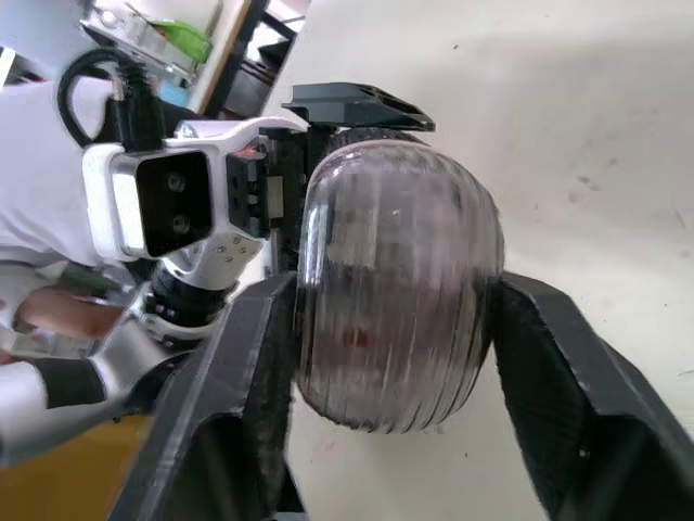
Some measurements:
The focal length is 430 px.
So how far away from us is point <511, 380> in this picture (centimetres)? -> 8 centimetres.
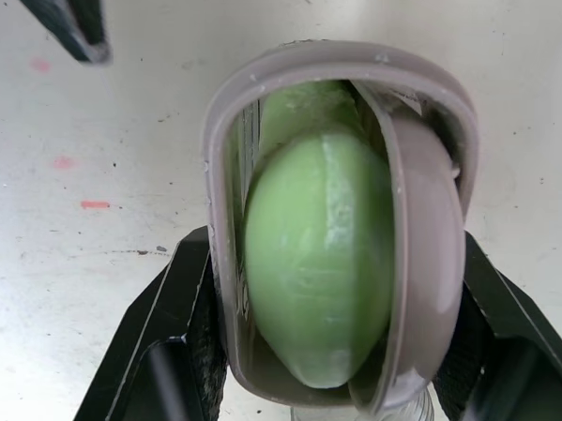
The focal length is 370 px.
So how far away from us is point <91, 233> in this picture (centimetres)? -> 14 centimetres.
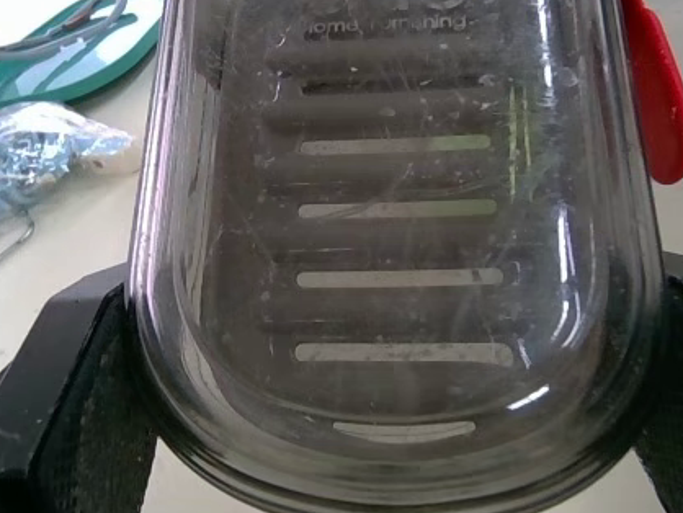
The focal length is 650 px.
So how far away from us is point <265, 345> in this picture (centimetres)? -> 7 centimetres.
